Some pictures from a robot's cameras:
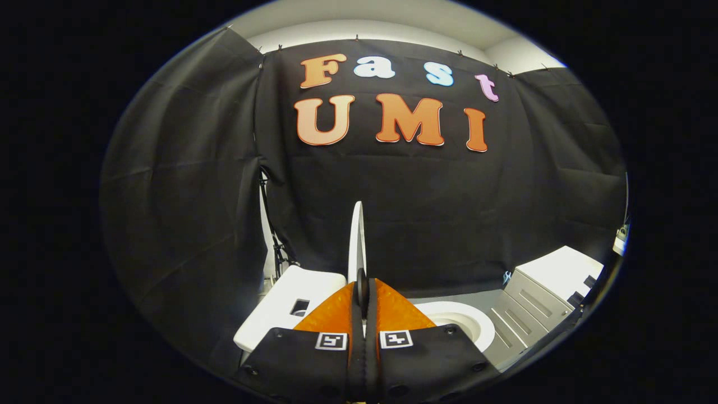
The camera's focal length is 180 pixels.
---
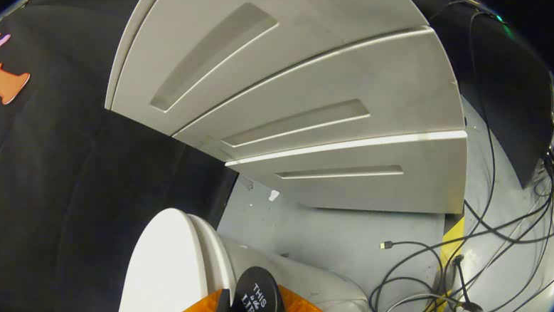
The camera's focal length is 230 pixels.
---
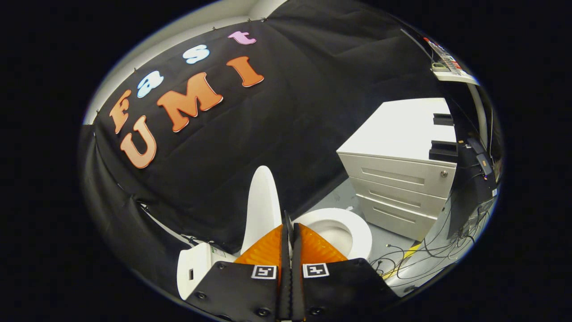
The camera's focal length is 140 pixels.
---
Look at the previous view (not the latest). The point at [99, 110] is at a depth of 82.4cm.
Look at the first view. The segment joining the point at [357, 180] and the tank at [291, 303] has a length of 80.6cm.
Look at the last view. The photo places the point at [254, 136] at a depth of 102.7cm.
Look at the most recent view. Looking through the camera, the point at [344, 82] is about 110.6cm away.
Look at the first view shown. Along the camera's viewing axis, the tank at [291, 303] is 41.4cm out.
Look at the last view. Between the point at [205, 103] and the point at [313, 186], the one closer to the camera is the point at [205, 103].
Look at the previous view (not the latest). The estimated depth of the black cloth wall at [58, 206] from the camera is 62.9cm.
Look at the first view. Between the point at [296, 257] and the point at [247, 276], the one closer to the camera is the point at [247, 276].
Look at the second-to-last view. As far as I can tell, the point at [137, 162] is 99.8cm from the camera.
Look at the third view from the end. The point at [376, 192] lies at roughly 105.4cm from the camera.
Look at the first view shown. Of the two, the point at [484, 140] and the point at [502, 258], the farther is the point at [502, 258].
